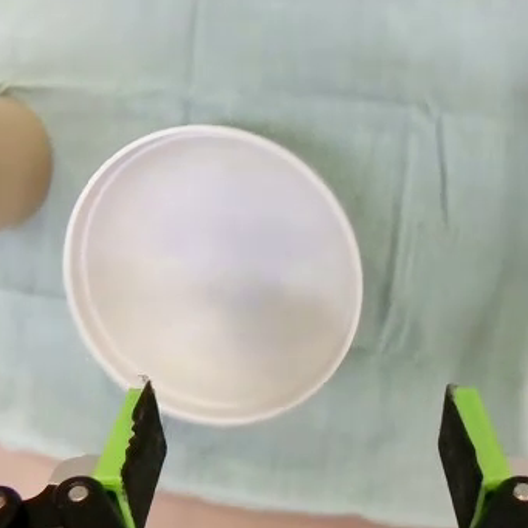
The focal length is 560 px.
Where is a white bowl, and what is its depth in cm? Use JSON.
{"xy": [212, 271], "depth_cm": 24.9}
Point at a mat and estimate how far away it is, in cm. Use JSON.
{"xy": [411, 48], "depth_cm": 21.8}
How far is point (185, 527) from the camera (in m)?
0.300
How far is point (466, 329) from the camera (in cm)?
23.8
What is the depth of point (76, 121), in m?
0.249
